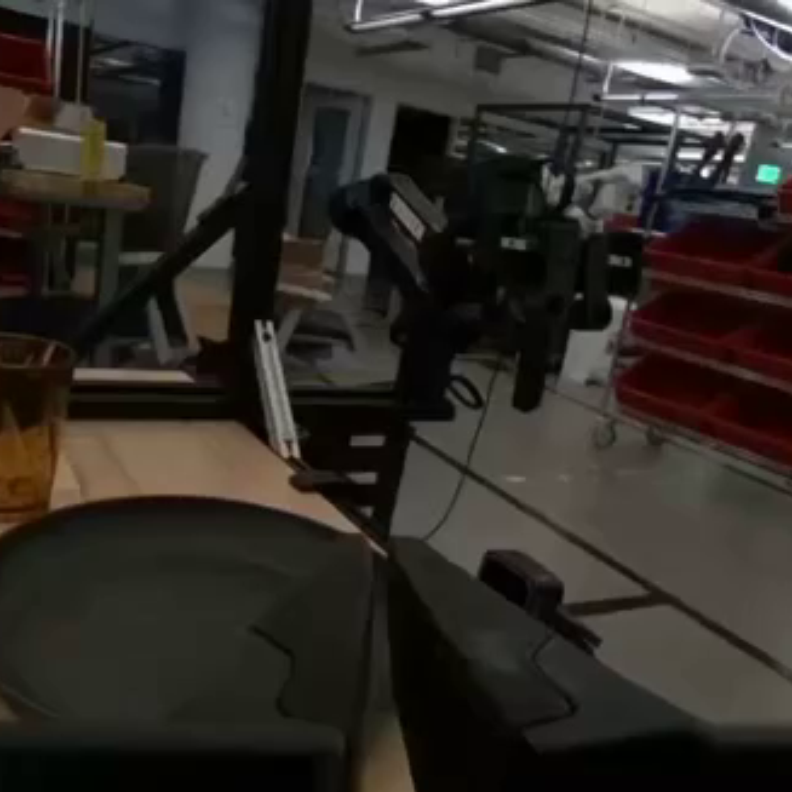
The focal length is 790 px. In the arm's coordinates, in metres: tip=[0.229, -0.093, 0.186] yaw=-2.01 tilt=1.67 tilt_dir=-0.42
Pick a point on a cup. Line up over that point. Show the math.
Cup: pixel (8, 371)
Spot straight below the gripper: below the image
Gap right in the image ≈ -0.202 m
Gap up in the image ≈ 0.392 m
Image right, in the arm's axes = (cos(yaw), sin(yaw)) = (cos(-2.01), sin(-2.01)) = (-0.425, -0.905)
Image up, in the arm's axes = (-sin(yaw), cos(yaw)) = (0.905, -0.425)
Move = gap right * image right + gap up * image up = -0.202 * (-0.425, -0.905) + 0.392 * (0.905, -0.425) = (0.441, 0.016) m
Target = tip + move = (0.229, -0.093) + (0.441, 0.016) = (0.670, -0.077) m
Distance to move = sqrt(0.441^2 + 0.016^2) = 0.441 m
Lined up before the move (within 0.02 m)? 0.441 >= 0.02, so no
